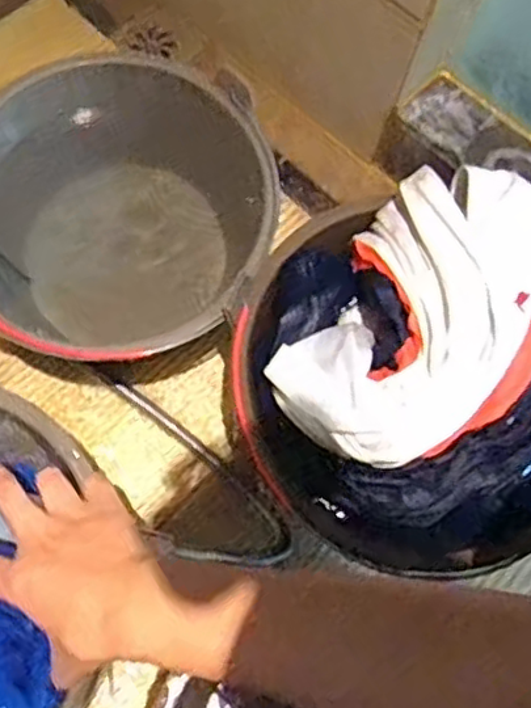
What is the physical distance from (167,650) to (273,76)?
2.209 feet

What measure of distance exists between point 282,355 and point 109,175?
34.8 centimetres

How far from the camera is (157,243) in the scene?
0.77 metres

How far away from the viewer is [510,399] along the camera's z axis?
0.53 metres

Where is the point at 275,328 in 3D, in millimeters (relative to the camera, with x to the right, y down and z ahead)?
(8, -21, 578)

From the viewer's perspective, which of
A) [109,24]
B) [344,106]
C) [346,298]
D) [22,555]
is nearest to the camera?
[22,555]

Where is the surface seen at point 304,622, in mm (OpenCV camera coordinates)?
(19, 127, 396)

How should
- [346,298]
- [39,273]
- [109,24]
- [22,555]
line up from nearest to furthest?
[22,555] → [346,298] → [39,273] → [109,24]

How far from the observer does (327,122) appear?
0.88 metres

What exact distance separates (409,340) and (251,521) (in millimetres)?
278

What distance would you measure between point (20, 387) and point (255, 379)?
29.0 cm

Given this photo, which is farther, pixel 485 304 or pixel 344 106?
pixel 344 106

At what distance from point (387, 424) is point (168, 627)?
0.19 m

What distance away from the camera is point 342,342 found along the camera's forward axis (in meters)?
0.54

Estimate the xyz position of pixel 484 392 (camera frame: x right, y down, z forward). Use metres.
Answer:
(0.146, 0.024, 0.526)

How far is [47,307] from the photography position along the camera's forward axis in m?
0.72

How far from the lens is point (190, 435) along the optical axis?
74.1cm

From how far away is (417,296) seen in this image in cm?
52.2

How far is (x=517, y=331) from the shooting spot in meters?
0.53

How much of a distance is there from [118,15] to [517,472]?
0.74 metres

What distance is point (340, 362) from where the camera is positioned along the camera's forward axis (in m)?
0.54

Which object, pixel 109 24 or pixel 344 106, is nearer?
pixel 344 106

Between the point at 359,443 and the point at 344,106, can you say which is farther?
the point at 344,106
